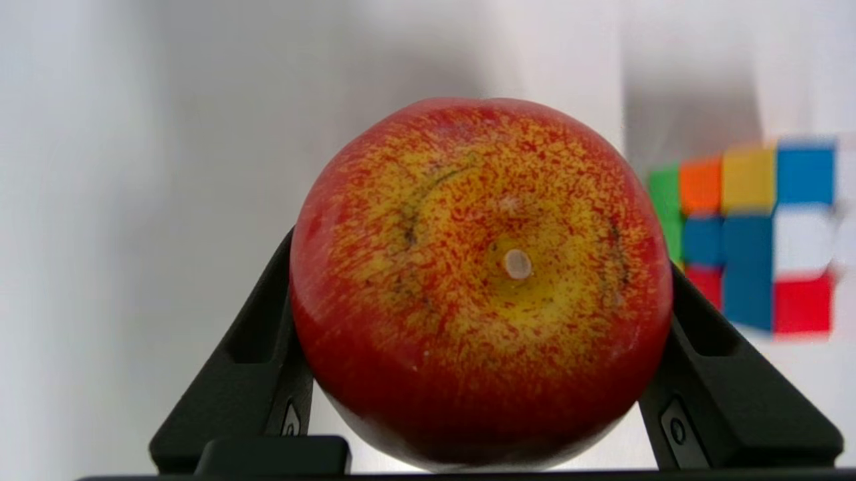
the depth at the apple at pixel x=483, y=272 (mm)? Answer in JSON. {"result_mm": 70}
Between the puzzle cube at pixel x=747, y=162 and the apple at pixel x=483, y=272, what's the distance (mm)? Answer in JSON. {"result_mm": 106}
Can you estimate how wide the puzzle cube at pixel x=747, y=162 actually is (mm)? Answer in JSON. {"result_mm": 15}
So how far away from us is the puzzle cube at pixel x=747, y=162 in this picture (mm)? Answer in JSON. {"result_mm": 127}
